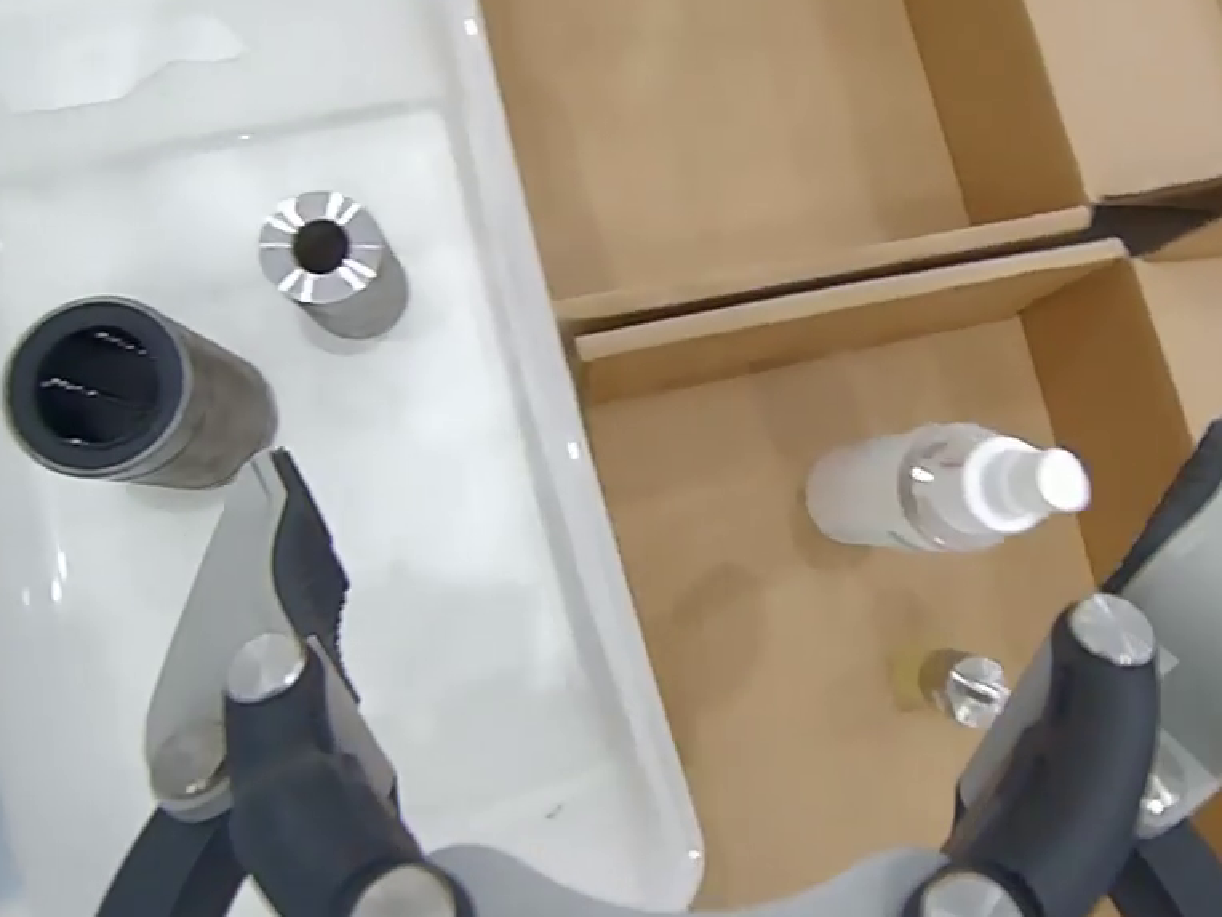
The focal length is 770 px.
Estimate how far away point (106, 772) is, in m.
0.253
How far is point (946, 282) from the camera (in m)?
0.265
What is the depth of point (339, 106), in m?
0.295
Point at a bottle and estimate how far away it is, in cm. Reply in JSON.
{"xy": [944, 484], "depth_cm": 21.2}
